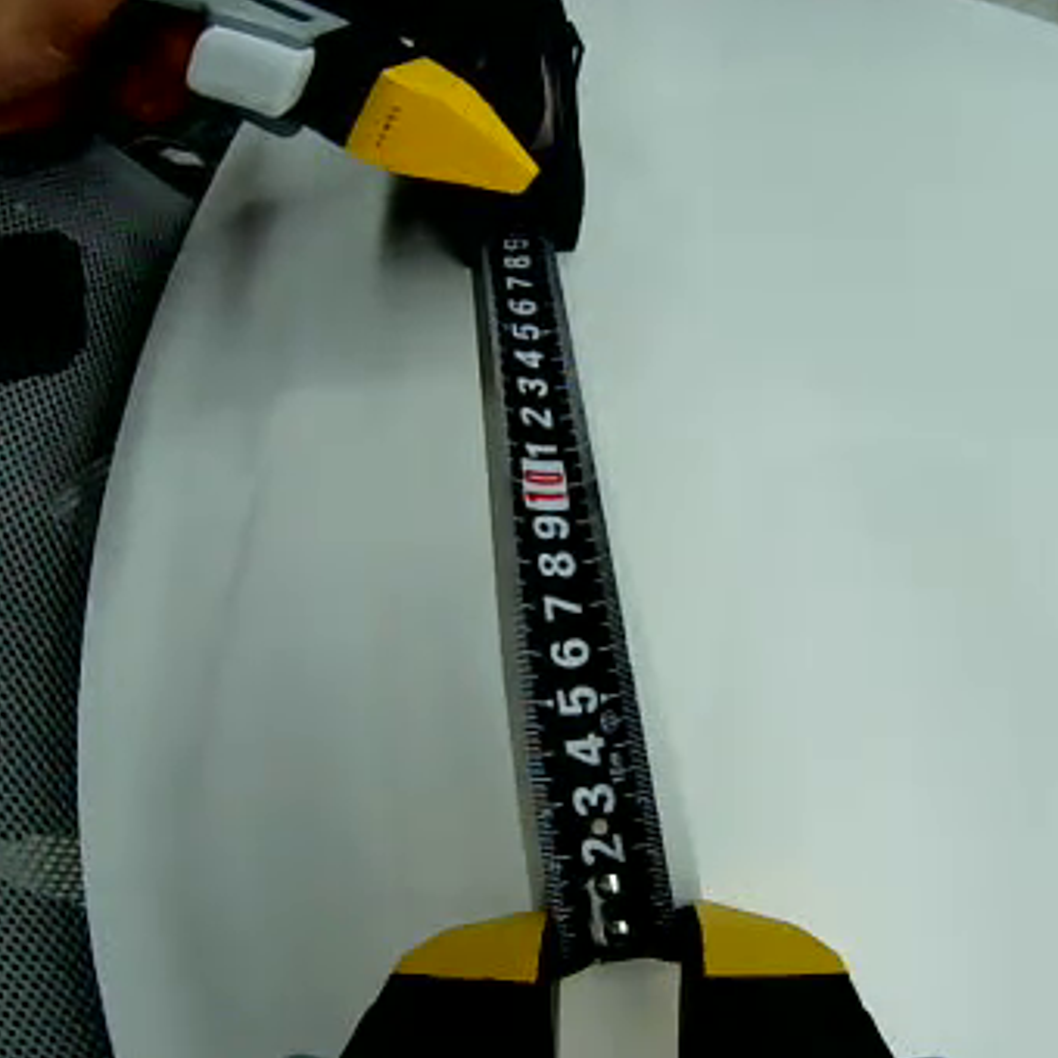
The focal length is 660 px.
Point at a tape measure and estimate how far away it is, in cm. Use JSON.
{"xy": [583, 742], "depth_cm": 11.9}
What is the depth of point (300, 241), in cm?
18.9
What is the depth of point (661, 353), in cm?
16.7
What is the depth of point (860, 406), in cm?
16.1
